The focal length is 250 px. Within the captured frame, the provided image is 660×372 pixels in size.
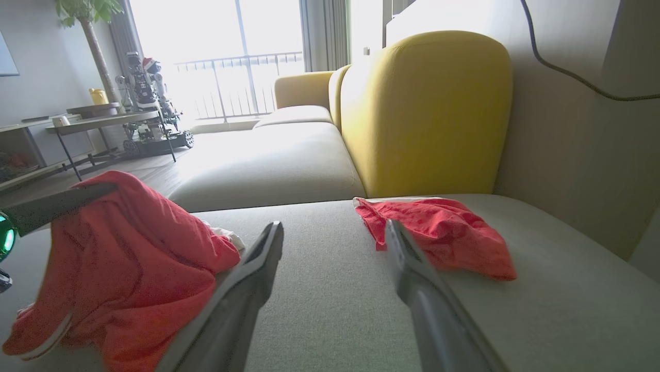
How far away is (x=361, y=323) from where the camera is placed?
249 mm

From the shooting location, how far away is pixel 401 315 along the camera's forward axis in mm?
254

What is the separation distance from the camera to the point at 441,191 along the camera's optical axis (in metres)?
0.639

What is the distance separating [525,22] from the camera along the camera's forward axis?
1.701 ft

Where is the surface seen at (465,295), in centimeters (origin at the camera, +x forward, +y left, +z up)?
(27.2, -14.5, -9.5)

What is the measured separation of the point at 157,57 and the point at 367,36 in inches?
126.28

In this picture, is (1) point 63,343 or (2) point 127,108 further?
(2) point 127,108

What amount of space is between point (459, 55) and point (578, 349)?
1.788 ft

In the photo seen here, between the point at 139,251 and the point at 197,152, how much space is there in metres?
2.857

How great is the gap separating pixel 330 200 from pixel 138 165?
256.0 centimetres

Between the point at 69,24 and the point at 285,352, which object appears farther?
the point at 69,24

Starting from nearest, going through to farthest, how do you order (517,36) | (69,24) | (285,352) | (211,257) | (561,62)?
(285,352), (211,257), (561,62), (517,36), (69,24)

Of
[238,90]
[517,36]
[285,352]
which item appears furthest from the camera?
[238,90]

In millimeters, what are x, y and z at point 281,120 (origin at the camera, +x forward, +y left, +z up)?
(1861, 358, 634)

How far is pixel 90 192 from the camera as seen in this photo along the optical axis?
223 mm

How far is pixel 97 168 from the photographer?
2.381m

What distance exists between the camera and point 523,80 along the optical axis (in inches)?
21.33

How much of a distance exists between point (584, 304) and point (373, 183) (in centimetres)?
49.2

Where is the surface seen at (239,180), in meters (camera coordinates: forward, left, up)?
(0.732, 0.262, 0.076)

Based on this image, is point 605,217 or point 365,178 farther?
point 365,178

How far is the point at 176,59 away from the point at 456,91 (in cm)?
435.8

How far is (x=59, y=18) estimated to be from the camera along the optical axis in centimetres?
242.2

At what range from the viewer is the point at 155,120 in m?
2.788
